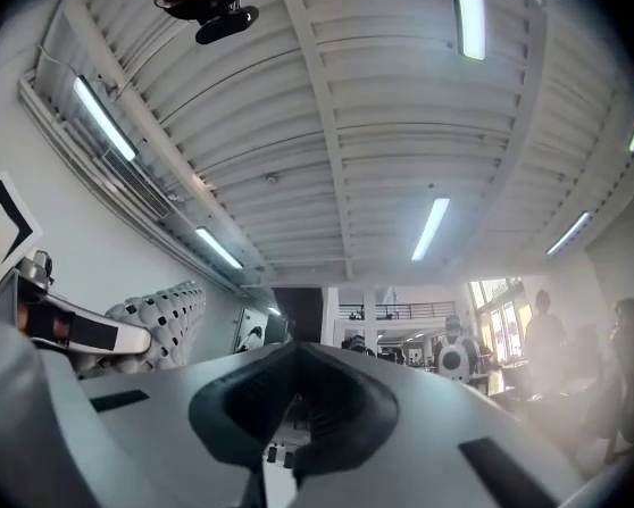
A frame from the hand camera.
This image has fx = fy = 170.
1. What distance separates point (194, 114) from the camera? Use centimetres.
111.3
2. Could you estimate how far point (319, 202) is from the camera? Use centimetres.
205.1
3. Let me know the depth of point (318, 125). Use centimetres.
129.7
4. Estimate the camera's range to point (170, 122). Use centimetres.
111.3
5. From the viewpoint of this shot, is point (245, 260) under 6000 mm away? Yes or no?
Yes.
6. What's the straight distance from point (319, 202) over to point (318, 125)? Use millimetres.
899
